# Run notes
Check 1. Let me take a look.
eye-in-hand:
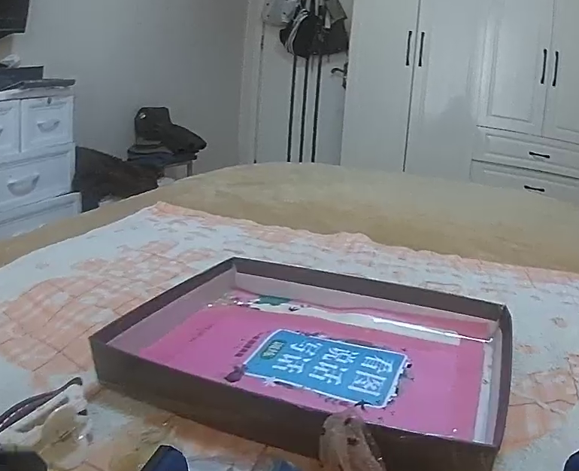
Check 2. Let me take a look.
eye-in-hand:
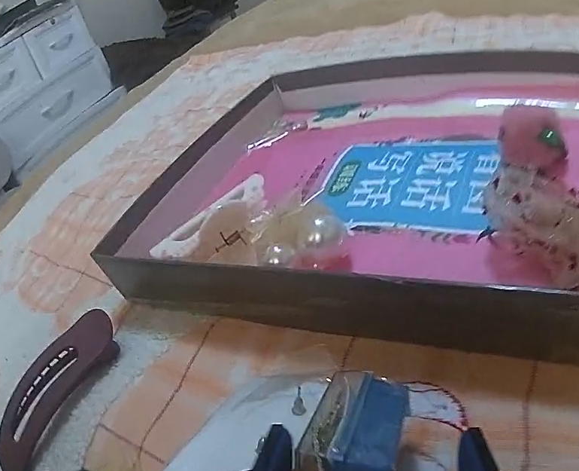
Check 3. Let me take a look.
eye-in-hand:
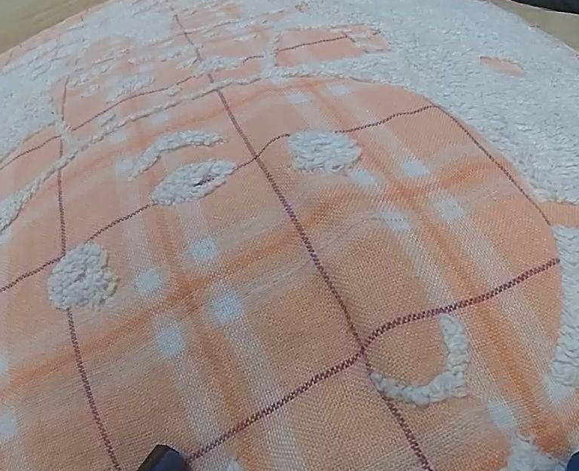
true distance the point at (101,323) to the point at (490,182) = 0.12 metres.
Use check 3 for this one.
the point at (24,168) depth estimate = 0.19 metres.
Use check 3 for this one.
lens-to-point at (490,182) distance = 0.14 metres.
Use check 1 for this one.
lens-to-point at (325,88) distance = 3.32 metres.
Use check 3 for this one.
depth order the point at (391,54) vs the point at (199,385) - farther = The point at (391,54).
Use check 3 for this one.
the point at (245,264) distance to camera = 0.13 metres.
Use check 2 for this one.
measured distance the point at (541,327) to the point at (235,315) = 0.14 metres.
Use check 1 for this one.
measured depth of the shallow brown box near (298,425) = 0.26 metres.
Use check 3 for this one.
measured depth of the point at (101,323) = 0.12 metres.
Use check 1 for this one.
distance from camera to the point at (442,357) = 0.38 metres.
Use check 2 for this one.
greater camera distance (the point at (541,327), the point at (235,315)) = The point at (235,315).
